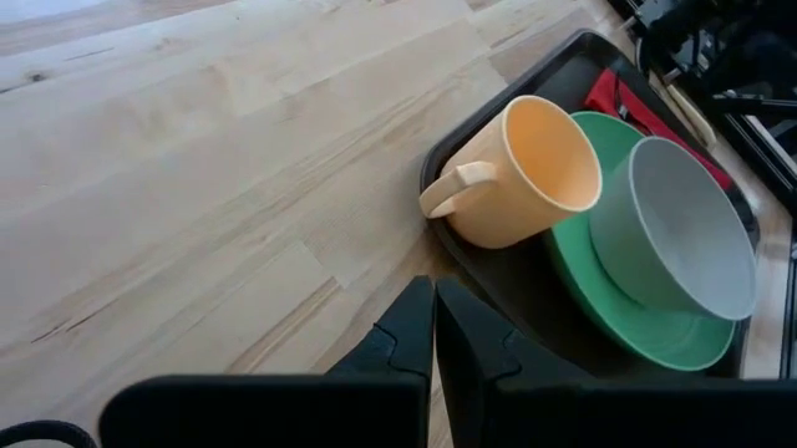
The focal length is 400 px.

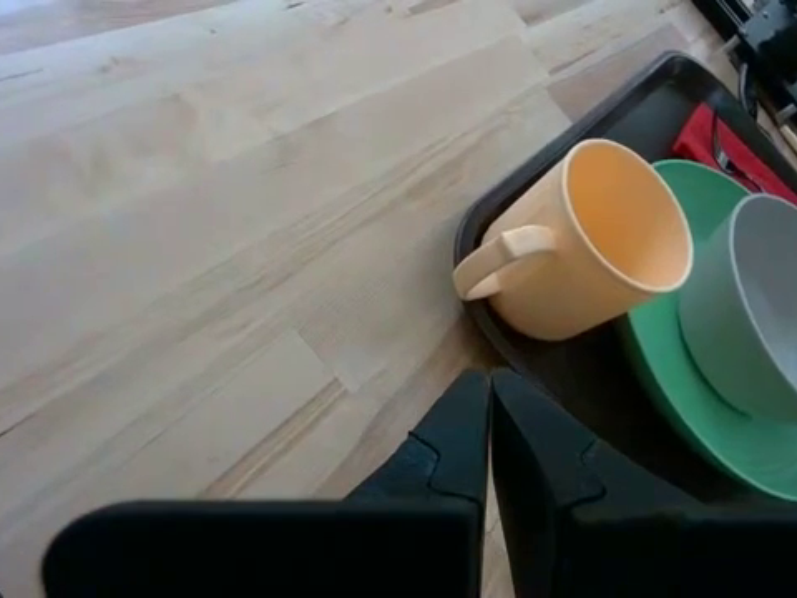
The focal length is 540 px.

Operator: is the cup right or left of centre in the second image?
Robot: Right
